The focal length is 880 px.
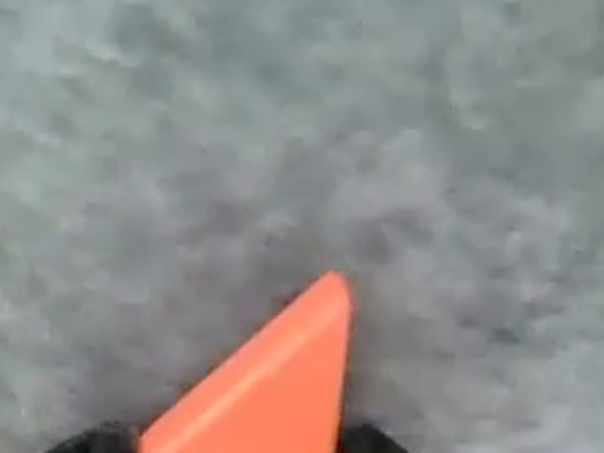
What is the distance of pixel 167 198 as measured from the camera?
0.105 metres

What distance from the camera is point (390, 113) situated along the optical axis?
4.16 inches

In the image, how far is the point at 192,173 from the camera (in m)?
0.105

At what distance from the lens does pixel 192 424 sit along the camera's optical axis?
10.5 centimetres

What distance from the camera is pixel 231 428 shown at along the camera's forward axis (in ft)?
0.348

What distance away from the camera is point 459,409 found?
120 mm

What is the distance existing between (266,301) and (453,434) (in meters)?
0.033

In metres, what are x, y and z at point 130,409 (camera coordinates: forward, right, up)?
(0.114, -0.023, -0.024)

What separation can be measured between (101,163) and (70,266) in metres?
0.014

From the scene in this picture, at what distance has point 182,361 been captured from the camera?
113 mm

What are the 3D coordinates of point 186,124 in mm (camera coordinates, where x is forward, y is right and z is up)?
(103, -13, 12)

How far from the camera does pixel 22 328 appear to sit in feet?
0.356

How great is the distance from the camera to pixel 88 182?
10.3 centimetres

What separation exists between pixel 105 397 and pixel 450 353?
0.149 ft

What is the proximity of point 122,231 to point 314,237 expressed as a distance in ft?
0.077

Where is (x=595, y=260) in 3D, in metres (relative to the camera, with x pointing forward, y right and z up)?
(0.115, 0.036, -0.004)
